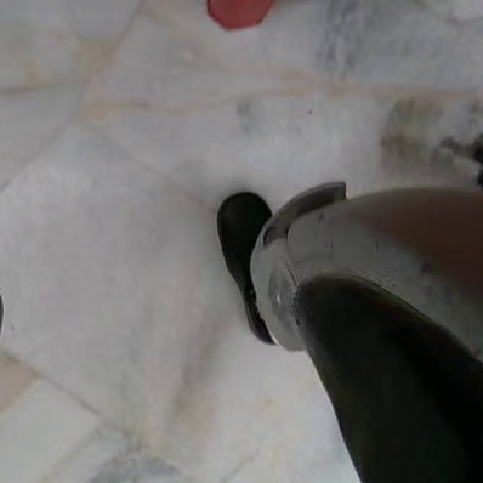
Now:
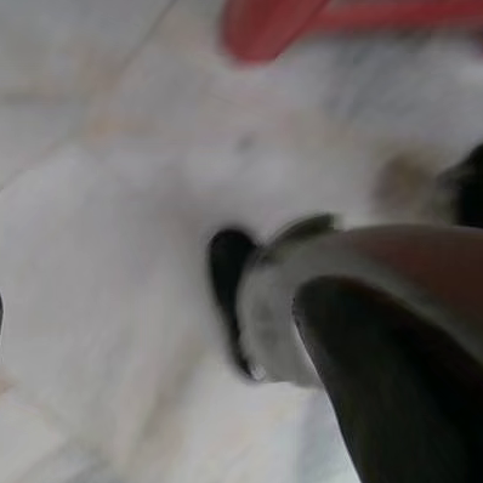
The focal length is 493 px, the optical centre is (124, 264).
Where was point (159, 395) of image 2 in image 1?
[184, 370]
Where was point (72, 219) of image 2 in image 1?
[80, 203]
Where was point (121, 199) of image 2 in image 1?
[127, 179]
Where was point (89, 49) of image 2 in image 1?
[79, 35]
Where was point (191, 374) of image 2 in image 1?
[213, 346]
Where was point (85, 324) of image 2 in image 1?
[104, 307]
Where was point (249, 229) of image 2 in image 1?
[257, 195]
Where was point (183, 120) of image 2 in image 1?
[179, 93]
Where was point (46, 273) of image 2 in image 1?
[61, 260]
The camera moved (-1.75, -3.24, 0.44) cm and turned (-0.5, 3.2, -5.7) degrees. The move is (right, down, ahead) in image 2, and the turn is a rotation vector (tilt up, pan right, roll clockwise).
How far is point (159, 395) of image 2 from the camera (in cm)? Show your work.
Match in image 1: (184, 370)
Lens distortion: small
Without the rotation = (184, 370) rotated by (0.5, -3.2, 5.7) degrees = (146, 369)
Parallax in y = 369 - 395 = -26 px
Pixels from centre = 369 - 264 = 105 px
Depth = (focal length * move down - pixels from centre * move ahead) / parallax = (493 * (-3.24) - 105 * 0.44) / (-26) = (-1597.32 - 46.2) / (-26) = -1643.52 / (-26) = 63.2 cm
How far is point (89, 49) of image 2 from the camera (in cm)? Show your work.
Match in image 1: (79, 35)
Lens distortion: small
Without the rotation = (79, 35) rotated by (0.5, -3.2, 5.7) degrees = (74, 24)
Parallax in y = 24 - 49 = -25 px
Pixels from centre = 24 - 264 = -240 px
Depth = (focal length * move down - pixels from centre * move ahead) / parallax = (493 * (-3.24) - (-240) * 0.44) / (-25) = (-1597.32 - (-105.6)) / (-25) = -1491.72 / (-25) = 59.7 cm
